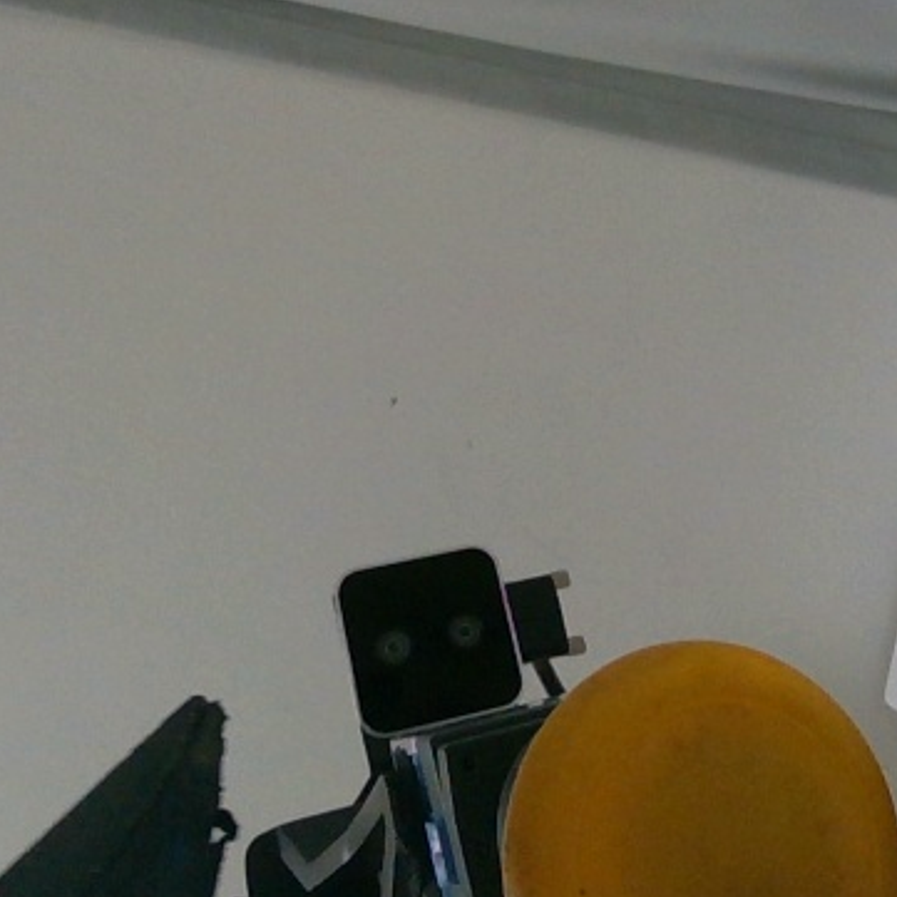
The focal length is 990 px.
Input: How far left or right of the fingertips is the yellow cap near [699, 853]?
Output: right: 1.3 cm
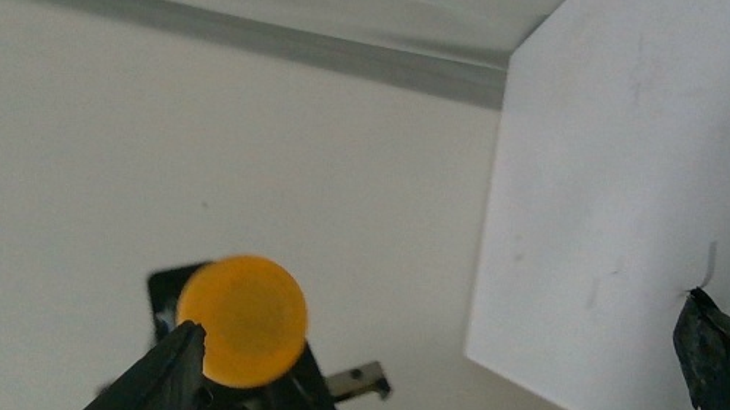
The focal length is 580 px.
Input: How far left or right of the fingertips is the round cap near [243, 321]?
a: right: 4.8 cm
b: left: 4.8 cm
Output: b: left: 4.8 cm
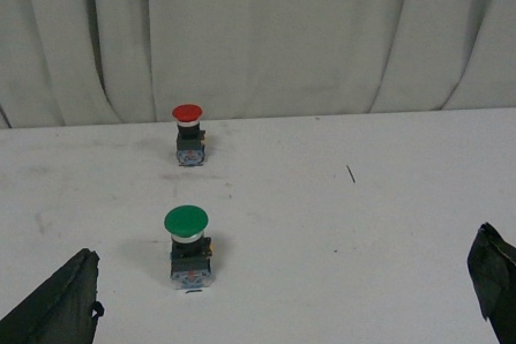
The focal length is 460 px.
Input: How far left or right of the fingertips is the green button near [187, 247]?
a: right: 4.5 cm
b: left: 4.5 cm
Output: b: left: 4.5 cm
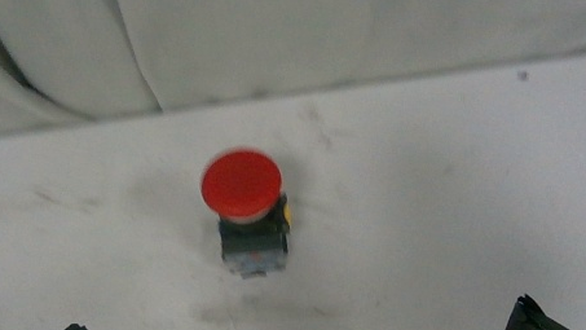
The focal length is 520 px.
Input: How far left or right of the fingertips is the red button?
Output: left: 0.4 cm
